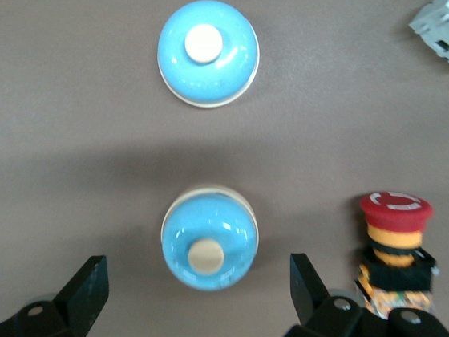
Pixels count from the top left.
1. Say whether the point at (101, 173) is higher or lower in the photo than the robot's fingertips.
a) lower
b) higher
b
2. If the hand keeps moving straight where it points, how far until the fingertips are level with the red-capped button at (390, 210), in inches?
0.6 in
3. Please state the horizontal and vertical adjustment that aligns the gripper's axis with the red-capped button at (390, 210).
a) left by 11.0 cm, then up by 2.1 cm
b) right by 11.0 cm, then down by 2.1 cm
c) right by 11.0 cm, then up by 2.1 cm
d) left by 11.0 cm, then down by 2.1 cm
c
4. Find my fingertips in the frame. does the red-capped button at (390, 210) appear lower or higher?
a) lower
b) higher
b
